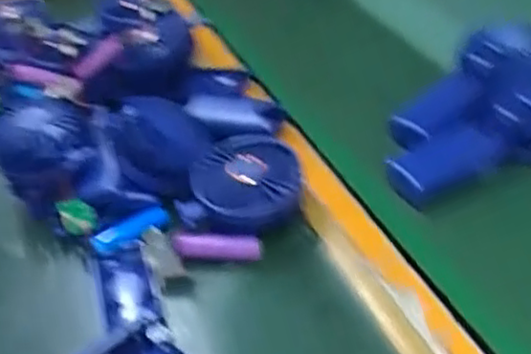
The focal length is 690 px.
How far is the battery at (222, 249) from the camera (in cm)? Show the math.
Opposite edges: (172, 246), (262, 249)
Real span ≈ 6.9 cm
Span in the image = √((262 - 172)² + (249 - 246)²) = 90 px
Depth = focal length × real span / span in the image = 690 × 6.9 / 90 = 52.9 cm
